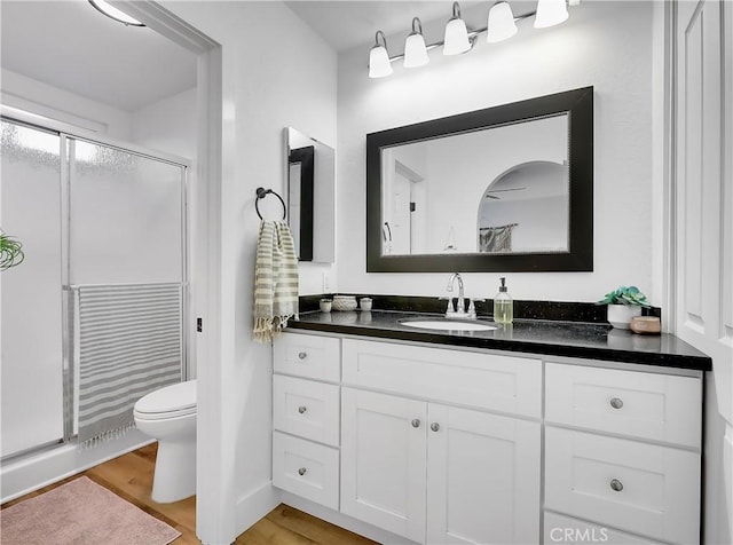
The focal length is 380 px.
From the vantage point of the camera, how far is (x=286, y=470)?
171 centimetres

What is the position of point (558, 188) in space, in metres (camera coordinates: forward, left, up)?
(1.67, -0.85, 0.38)

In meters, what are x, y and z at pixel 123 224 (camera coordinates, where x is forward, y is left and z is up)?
(2.44, 1.58, 0.31)

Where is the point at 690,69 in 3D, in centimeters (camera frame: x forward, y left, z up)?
(116, -100, 63)

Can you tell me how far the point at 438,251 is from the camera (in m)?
1.97

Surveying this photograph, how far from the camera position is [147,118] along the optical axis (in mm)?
3129

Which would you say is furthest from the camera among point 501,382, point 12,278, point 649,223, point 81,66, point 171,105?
point 171,105

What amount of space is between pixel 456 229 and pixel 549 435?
1.05 meters

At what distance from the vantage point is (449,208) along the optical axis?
1.94m

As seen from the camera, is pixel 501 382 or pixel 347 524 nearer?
pixel 501 382

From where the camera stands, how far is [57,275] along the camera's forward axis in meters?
2.18

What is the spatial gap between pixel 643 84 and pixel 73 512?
3096 mm

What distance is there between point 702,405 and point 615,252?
75 cm

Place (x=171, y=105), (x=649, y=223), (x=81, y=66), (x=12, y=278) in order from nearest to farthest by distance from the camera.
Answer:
(x=649, y=223) < (x=12, y=278) < (x=81, y=66) < (x=171, y=105)

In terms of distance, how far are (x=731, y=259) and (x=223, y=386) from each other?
64.7 inches

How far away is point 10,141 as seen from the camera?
2.02m

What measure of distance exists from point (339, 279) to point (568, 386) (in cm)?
140

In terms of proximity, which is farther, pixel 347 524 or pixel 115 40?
pixel 115 40

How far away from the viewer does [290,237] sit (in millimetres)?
1767

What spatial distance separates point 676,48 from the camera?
1.32 meters

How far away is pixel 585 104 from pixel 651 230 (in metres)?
0.60

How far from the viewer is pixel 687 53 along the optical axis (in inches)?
46.8

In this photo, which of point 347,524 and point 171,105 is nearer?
point 347,524
